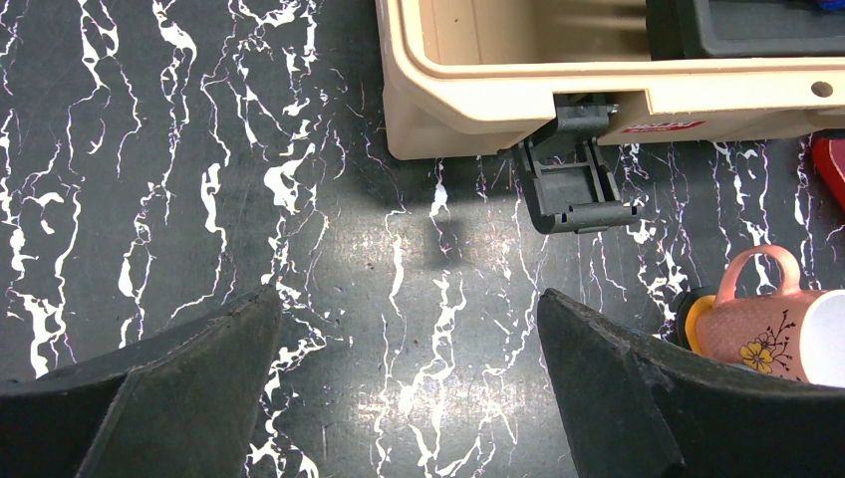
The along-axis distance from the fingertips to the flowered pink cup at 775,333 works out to 6cm.
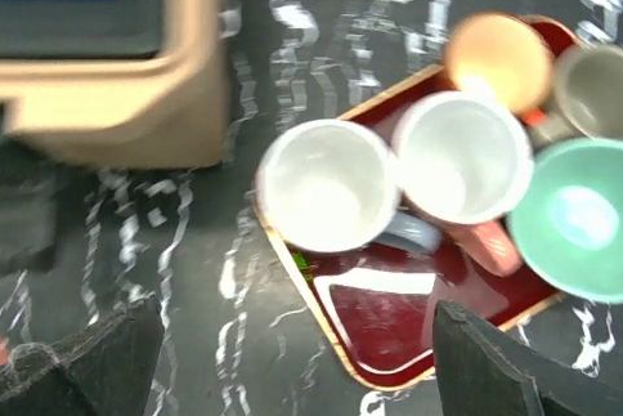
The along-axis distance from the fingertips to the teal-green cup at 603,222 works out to 16cm.
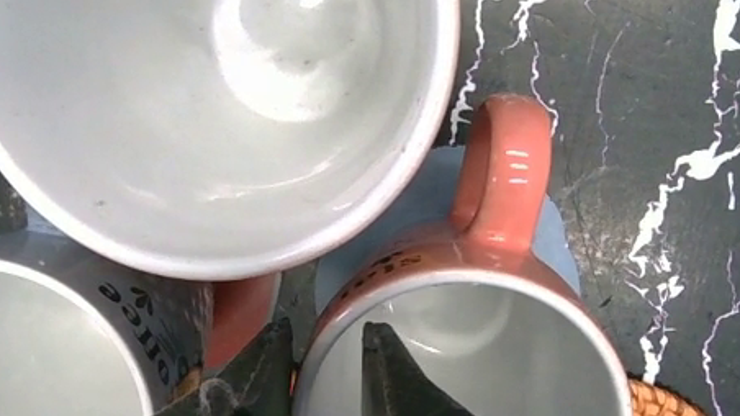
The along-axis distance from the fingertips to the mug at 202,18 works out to 8cm.
